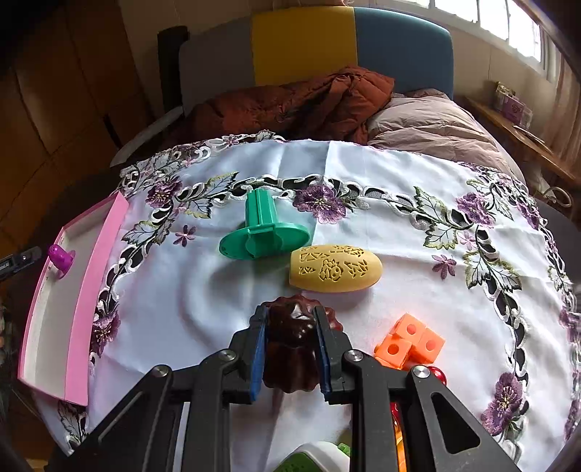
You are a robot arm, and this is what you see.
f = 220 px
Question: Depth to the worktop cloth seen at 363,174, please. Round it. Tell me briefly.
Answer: 26 centimetres.

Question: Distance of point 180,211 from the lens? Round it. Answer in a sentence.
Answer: It's roughly 25 centimetres from the lens.

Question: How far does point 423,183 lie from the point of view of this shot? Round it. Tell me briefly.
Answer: Roughly 25 centimetres.

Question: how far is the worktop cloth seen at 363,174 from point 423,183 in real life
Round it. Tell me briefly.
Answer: ~9 centimetres

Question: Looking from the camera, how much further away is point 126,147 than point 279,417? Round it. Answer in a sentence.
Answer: Point 126,147 is farther by 46 centimetres.

